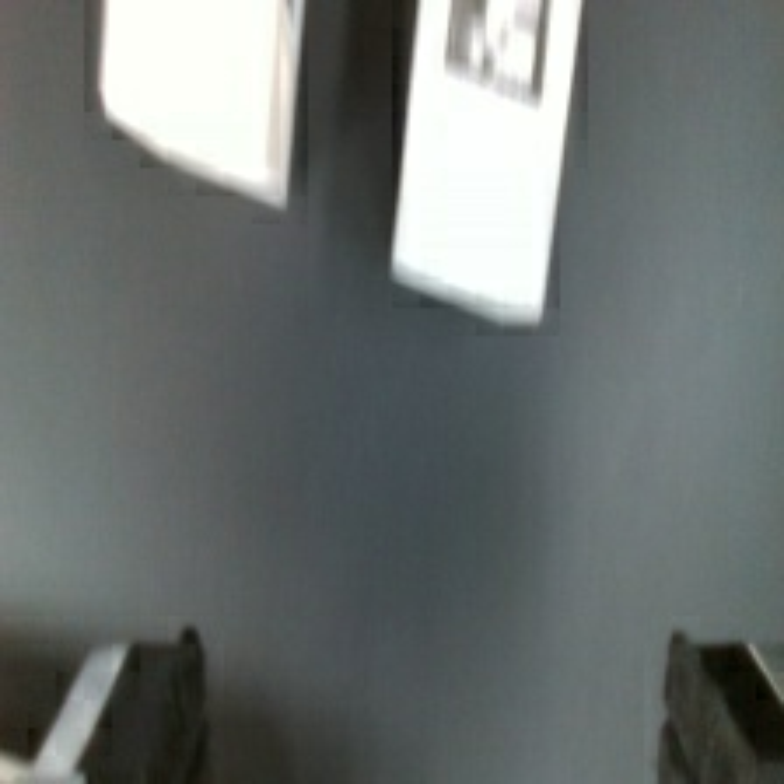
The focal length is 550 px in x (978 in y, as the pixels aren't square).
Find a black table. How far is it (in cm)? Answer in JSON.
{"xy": [386, 456], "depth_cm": 14.1}
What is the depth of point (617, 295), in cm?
14.2
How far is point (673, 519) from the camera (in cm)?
14.7
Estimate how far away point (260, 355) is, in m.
0.137
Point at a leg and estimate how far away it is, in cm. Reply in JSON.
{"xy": [484, 159], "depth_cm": 10.6}
